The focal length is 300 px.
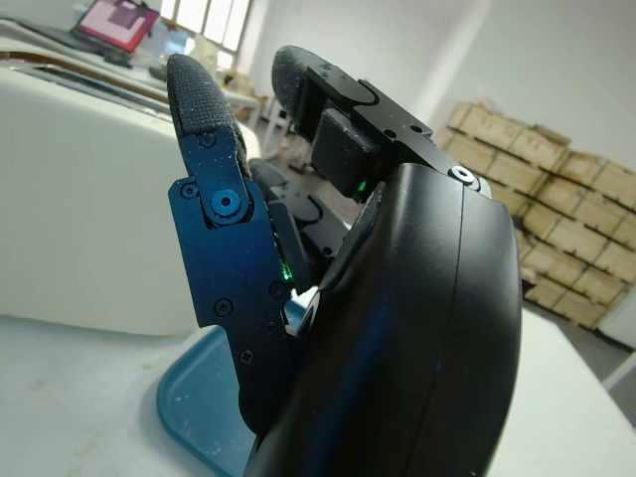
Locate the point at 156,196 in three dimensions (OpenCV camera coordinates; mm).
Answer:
(-90, -22, 178)

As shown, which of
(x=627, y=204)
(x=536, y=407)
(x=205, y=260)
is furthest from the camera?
(x=627, y=204)

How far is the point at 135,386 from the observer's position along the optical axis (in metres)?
0.20

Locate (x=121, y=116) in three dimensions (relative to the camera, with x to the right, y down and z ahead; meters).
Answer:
(-0.097, -0.061, 0.156)

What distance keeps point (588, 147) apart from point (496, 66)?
1190mm

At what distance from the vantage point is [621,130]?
269.0 cm

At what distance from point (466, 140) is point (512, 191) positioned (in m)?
0.71

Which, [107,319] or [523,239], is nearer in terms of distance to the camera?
[107,319]

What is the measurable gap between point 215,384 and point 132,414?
0.179ft

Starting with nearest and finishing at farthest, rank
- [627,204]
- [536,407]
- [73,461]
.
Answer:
[73,461] → [536,407] → [627,204]

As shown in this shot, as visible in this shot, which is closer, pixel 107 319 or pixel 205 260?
pixel 205 260

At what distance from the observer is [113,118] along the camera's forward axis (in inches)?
6.07

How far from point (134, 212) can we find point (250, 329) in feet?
0.48

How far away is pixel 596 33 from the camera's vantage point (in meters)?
2.56

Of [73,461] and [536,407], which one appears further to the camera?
[536,407]

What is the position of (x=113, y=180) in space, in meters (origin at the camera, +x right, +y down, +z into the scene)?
(-0.110, -0.030, 0.169)

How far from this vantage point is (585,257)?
283.8cm

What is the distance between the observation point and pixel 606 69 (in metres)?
2.61

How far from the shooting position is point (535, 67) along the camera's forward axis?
282.1cm

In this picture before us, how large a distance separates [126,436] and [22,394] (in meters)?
0.07

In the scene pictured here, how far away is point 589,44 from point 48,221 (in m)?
4.04

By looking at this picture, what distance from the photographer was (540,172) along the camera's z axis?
2945mm

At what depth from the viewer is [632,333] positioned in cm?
283.6
